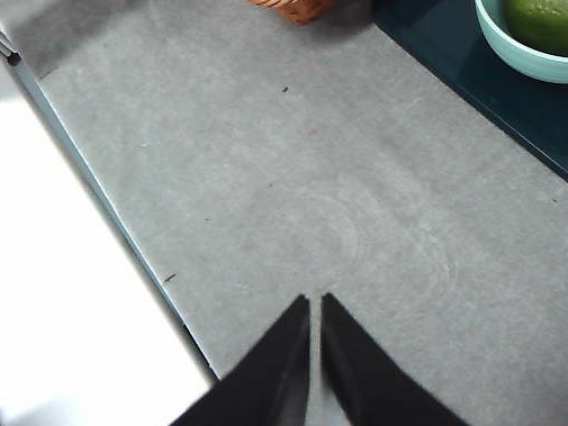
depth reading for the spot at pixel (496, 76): 33.3cm
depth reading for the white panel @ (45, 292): 37.0cm
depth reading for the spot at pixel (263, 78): 38.5cm
